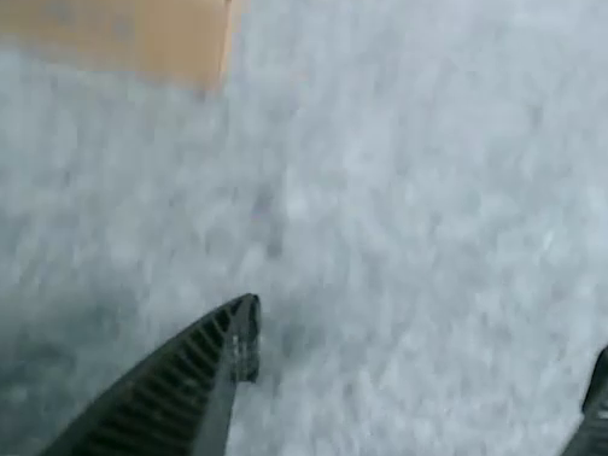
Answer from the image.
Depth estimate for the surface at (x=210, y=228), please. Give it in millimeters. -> About 192 millimeters.
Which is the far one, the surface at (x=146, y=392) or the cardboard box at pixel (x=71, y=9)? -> The farther one is the cardboard box at pixel (x=71, y=9).
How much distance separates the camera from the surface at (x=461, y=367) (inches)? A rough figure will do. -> 7 inches from the camera.
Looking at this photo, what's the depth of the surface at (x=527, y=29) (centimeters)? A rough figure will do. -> Roughly 29 centimeters from the viewpoint.
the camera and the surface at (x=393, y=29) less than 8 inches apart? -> no
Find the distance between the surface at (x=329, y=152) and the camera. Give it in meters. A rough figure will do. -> 0.22 meters or so.
